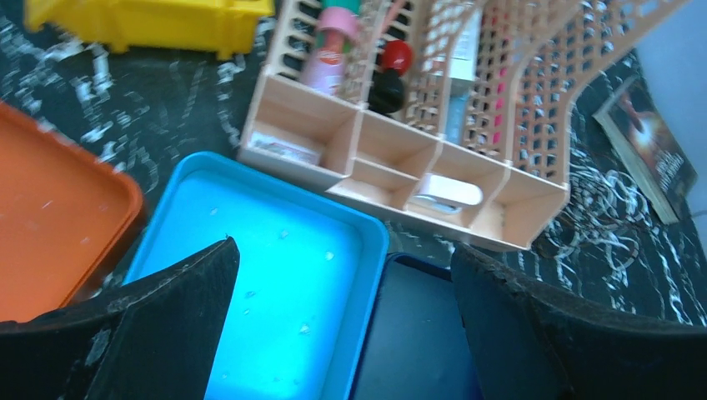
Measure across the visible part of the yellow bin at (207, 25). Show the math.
True size ~ 18.6 cm
Edges: (29, 29), (255, 29)
Size in pixels = 255 - 29 = 226 px
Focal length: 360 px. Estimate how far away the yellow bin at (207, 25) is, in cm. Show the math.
Distance from the camera = focal length * true size / size in pixels = 360 * 18.6 / 226 = 29.6 cm
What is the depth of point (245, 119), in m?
0.352
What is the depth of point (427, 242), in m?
0.404
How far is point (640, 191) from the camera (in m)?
0.568
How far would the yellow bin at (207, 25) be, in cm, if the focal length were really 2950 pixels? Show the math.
Distance from the camera = focal length * true size / size in pixels = 2950 * 18.6 / 226 = 242.8 cm
